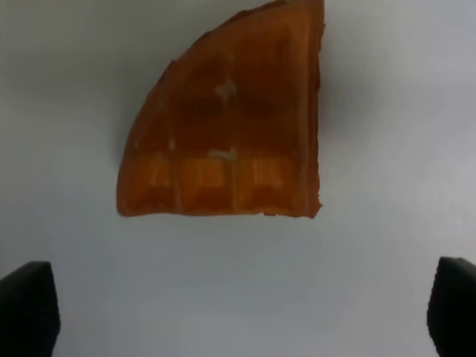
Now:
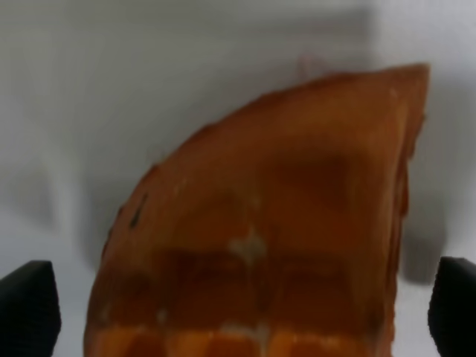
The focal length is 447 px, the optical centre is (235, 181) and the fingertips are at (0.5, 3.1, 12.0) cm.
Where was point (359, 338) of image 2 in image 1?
[291, 154]
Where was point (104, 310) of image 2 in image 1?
[136, 141]
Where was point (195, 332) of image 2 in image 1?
[192, 156]
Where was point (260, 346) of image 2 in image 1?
[232, 165]
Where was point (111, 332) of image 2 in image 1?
[139, 157]
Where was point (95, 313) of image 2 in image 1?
[131, 144]
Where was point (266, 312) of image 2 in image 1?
[235, 137]
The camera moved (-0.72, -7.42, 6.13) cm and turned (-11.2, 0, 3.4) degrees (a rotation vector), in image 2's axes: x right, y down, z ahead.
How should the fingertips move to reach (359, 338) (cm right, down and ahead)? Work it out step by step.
In image 1: (291, 154)
Lens distortion: small
Corrected for the turn = (291, 154) rotated by (11.2, 0, -3.4) degrees = (288, 61)
Disparity in y = 61 - 338 = -277 px
Pixels from centre = 61 - 181 = -120 px
Depth = (focal length × move down - pixels from centre × move ahead) / disparity = (447 × (-7.42) - (-120) × 6.13) / (-277) = (-3316.74 - (-735.6)) / (-277) = -2581.14 / (-277) = 9.3 cm
Right of the camera = (x - centre x) × depth / focal length = (359 - 235) × 9.3 / 447 = 2.6 cm
Down from the camera = (y - centre y) × depth / focal length = (338 - 181) × 9.3 / 447 = 3.3 cm
From the fingertips = (right, down, depth) - fingertips = (2.6, 3.3, 9.3) - (0.5, 3.1, 12.0) = (2.1, 0.2, -2.7) cm
Would closing now pinch that exact spot? maybe
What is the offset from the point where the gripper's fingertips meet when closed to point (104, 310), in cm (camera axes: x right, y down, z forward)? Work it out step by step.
In image 1: (136, 141)
Lens distortion: small
Corrected for the turn = (136, 141) rotated by (11.2, 0, -3.4) degrees = (127, 57)
Disparity in y = 57 - 310 = -253 px
Pixels from centre = 57 - 181 = -124 px
Depth = (focal length × move down - pixels from centre × move ahead) / disparity = (447 × (-7.42) - (-124) × 6.13) / (-253) = (-3316.74 - (-760.12)) / (-253) = -2556.62 / (-253) = 10.1 cm
Right of the camera = (x - centre x) × depth / focal length = (104 - 235) × 10.1 / 447 = -3.0 cm
Down from the camera = (y - centre y) × depth / focal length = (310 - 181) × 10.1 / 447 = 2.9 cm
From the fingertips = (right, down, depth) - fingertips = (-3.0, 2.9, 10.1) - (0.5, 3.1, 12.0) = (-3.5, -0.2, -1.9) cm
Would closing now pinch that exact spot? maybe
